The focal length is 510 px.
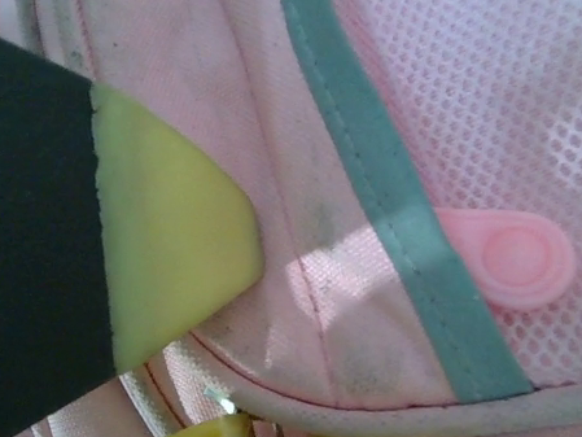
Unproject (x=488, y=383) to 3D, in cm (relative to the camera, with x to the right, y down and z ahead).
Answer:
(2.8, 2.4, 7.1)

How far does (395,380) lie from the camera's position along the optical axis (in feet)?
0.25

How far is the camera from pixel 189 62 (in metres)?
0.10

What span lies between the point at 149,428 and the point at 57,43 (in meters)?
0.08

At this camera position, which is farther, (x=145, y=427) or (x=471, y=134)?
(x=145, y=427)

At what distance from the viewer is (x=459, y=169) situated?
0.266 feet

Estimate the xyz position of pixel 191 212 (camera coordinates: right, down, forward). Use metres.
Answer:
(-0.014, -0.001, 0.069)

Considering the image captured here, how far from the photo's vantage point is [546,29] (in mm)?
81

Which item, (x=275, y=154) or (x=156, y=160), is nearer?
(x=156, y=160)

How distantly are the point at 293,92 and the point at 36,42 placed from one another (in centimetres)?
5.3

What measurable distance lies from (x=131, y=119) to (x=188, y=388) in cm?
5.7

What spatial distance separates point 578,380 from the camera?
0.07 meters

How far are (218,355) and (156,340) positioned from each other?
1.20 inches

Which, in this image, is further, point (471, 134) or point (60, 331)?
point (471, 134)

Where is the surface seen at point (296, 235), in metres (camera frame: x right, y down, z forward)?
(0.001, 0.003, 0.088)

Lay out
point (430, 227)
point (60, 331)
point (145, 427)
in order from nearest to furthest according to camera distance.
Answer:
point (60, 331) → point (430, 227) → point (145, 427)

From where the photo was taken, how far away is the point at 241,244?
0.275 feet

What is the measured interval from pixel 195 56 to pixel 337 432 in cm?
7.2

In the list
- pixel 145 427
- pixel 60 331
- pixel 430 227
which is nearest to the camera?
pixel 60 331

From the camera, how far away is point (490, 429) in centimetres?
7.0

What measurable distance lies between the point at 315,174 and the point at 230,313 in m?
0.03

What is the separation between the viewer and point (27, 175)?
5.3 centimetres

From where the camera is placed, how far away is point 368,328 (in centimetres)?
8.1
